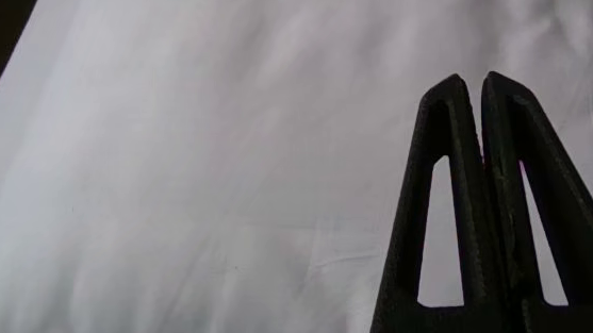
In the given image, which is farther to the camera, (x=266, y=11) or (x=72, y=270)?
(x=266, y=11)

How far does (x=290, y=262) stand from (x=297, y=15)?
152 millimetres

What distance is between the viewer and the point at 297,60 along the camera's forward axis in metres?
0.381

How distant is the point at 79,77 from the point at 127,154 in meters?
0.053

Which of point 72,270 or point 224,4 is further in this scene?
point 224,4

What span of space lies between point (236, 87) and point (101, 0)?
0.095 m

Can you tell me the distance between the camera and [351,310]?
0.995 feet

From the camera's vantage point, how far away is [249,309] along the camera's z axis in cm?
30.8

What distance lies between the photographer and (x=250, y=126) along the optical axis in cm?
36.4

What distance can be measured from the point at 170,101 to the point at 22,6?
1.208m

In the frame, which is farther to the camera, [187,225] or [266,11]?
[266,11]

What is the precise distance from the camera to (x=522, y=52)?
364 mm

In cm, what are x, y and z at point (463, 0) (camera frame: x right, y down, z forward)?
(9.7, -9.7, 38.7)

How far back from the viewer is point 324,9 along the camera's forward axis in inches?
15.58

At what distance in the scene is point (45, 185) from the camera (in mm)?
343

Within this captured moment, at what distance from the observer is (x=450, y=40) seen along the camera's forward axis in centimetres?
37.4

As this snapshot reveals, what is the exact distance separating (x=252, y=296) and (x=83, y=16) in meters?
0.188

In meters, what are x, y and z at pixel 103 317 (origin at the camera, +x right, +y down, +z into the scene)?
(-0.080, 0.064, 0.316)

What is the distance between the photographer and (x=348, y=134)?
0.357 m

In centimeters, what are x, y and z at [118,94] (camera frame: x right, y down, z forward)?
(-9.0, -3.8, 37.4)
